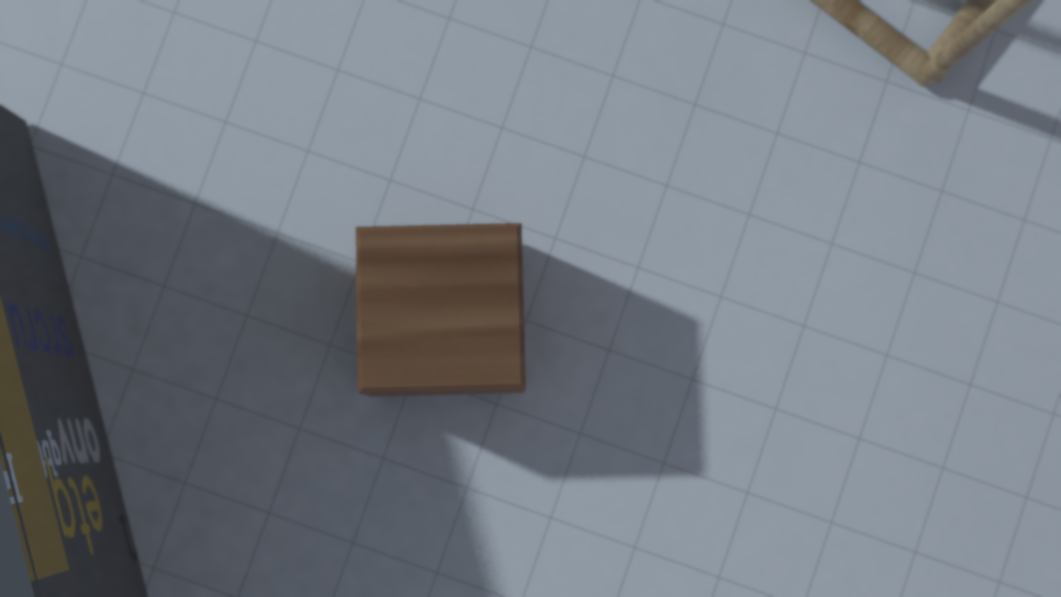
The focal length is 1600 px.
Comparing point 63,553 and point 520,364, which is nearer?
point 63,553

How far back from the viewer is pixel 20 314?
26.2 cm

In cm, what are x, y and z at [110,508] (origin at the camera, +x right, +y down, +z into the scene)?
(-7.5, 3.7, 28.4)

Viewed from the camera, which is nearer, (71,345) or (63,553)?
(63,553)

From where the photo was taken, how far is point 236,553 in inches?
11.65

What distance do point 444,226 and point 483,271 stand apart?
0.034ft

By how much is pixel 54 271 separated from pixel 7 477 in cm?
6.6

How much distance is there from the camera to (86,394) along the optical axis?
11.39 inches

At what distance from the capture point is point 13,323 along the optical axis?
0.256 m

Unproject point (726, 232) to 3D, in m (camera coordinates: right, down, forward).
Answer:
(0.037, -0.013, 0.302)

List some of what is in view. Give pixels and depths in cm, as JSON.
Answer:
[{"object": "cube", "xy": [440, 309], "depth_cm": 27.2}]

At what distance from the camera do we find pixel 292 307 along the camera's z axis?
11.80 inches

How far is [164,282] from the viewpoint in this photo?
300 mm

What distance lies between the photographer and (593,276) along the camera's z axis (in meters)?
0.301

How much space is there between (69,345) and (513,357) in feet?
0.267

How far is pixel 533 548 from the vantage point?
0.297 m

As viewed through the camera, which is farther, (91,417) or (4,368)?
(91,417)

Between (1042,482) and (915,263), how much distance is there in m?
0.047
